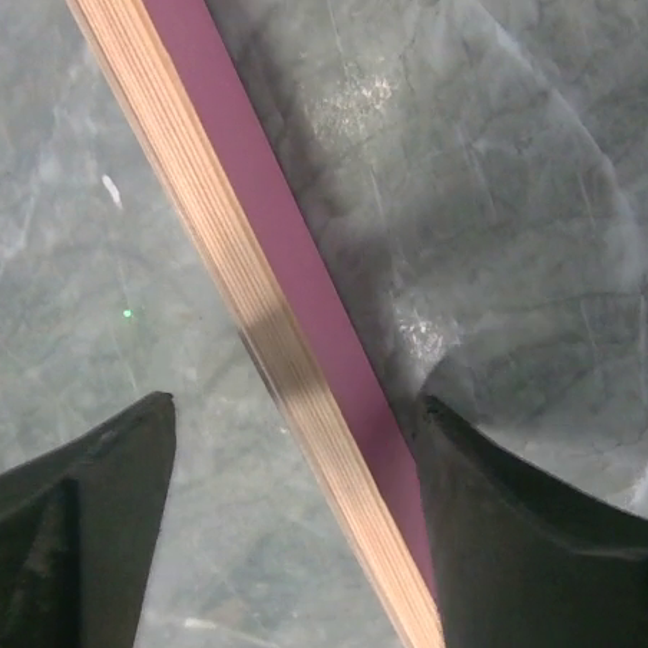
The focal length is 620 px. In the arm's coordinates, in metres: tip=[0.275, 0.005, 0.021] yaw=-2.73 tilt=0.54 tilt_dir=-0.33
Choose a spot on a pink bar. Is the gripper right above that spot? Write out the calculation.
Pink bar: pixel (294, 264)
Spot straight below the gripper: (317, 377)
Offset right in the picture ≈ 0.001 m
Offset up in the picture ≈ 0.038 m
Picture right, in the arm's axes = (cos(yaw), sin(yaw)) = (cos(-2.73), sin(-2.73)) = (-0.916, -0.400)
Picture up, in the arm's axes = (-sin(yaw), cos(yaw)) = (0.400, -0.916)
Move = offset right × picture right + offset up × picture up = 0.001 × (-0.916, -0.400) + 0.038 × (0.400, -0.916) = (0.014, -0.035) m
Target = tip + move = (0.275, 0.005) + (0.014, -0.035) = (0.289, -0.030) m
Length of the move = √(0.014² + (-0.035)²) = 0.038 m
Lined up (within 0.02 m)? 0.038 ≥ 0.02, so no
